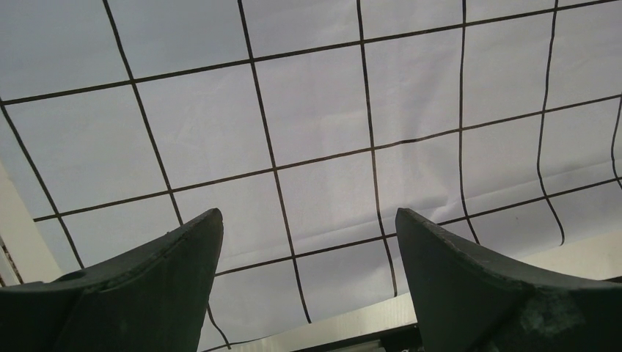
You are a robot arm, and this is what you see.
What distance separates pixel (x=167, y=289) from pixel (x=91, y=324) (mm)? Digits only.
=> 32
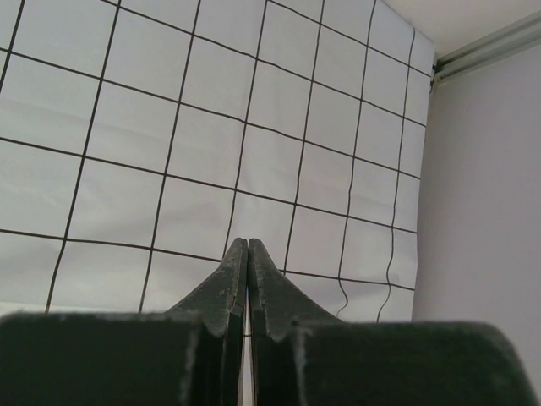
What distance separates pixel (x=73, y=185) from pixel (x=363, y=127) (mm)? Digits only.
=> 372
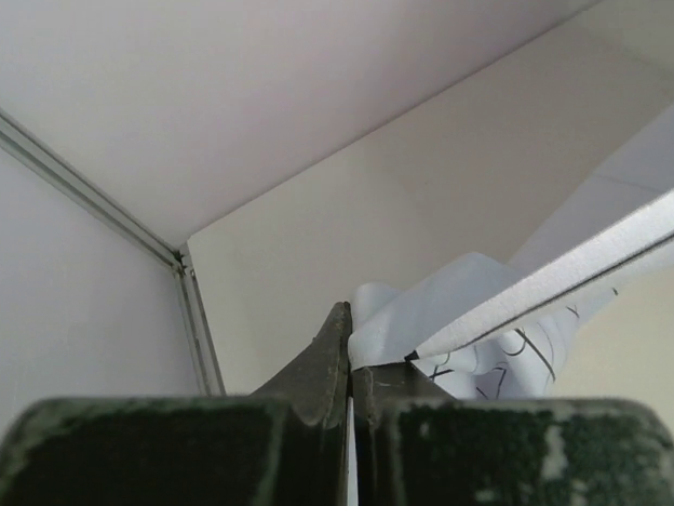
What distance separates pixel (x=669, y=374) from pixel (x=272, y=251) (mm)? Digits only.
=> 617
